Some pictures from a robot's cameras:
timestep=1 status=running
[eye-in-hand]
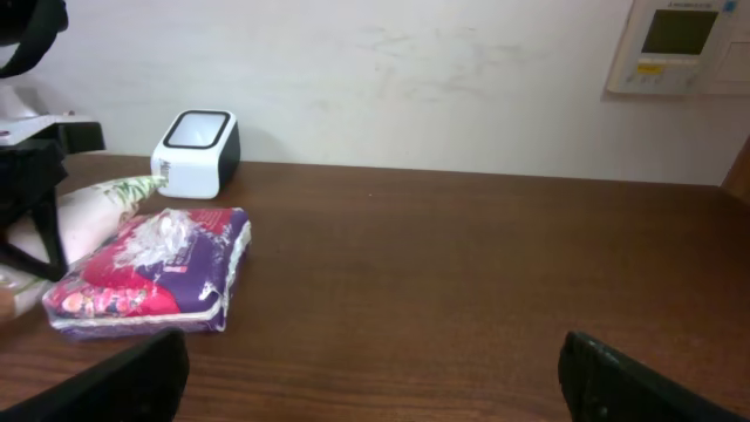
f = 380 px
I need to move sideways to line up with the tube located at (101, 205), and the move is 9.3 inches left.
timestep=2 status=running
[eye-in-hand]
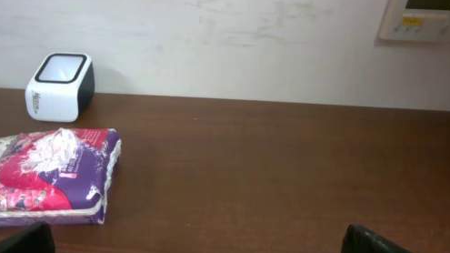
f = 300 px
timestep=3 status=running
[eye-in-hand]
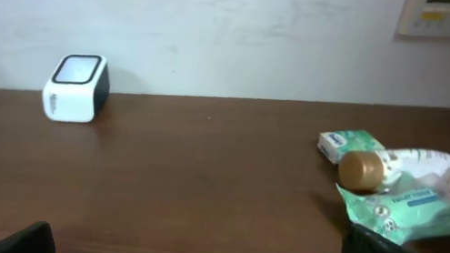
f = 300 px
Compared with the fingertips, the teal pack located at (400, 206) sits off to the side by 7.7 inches right.
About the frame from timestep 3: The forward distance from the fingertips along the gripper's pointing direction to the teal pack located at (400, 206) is 6.2 inches.
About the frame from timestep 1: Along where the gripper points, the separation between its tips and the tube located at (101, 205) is 8.9 inches.
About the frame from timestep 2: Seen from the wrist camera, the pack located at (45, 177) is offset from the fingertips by 6.0 inches left.
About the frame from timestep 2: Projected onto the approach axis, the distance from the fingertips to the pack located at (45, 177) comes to 6.8 inches.
